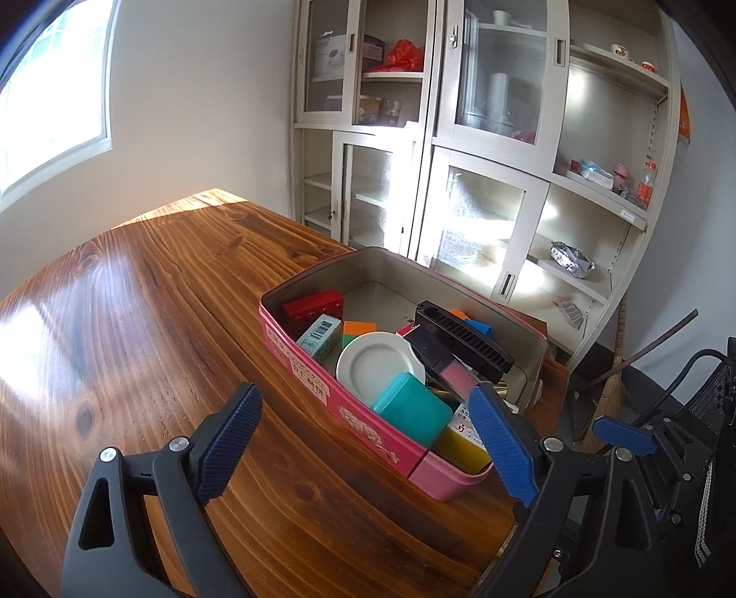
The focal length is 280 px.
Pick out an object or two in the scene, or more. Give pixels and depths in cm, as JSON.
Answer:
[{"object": "comb", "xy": [465, 338], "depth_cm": 22.3}]

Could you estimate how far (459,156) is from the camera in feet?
2.747

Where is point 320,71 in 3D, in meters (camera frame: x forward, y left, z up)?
(1.078, 0.224, 1.232)

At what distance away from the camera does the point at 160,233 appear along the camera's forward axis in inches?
19.46

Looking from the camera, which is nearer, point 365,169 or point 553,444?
point 553,444

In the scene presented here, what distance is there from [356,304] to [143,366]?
26.9cm

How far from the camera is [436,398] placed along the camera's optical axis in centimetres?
18.6

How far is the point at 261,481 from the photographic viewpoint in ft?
0.577

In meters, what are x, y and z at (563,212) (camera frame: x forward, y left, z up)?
(0.918, -0.839, 0.396)

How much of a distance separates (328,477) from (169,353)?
21.8 centimetres

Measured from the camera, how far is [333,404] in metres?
0.212

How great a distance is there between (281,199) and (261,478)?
1.612 metres

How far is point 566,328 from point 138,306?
134.1cm

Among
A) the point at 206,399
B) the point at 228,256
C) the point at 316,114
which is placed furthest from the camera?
the point at 316,114

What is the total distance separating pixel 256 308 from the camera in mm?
330

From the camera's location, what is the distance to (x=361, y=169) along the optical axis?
3.938ft

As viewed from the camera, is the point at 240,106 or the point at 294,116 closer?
the point at 240,106

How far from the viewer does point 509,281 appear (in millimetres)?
927
